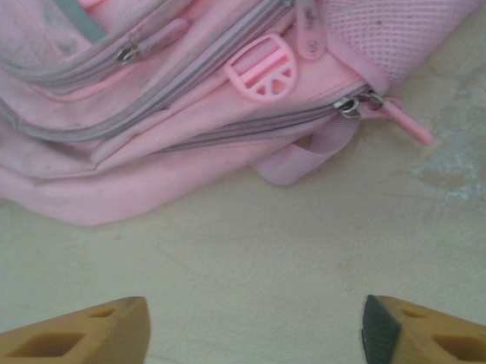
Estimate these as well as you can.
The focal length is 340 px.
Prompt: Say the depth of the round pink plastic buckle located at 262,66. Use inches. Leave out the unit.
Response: 6.4

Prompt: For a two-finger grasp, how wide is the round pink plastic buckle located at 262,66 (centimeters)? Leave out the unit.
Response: 3.1

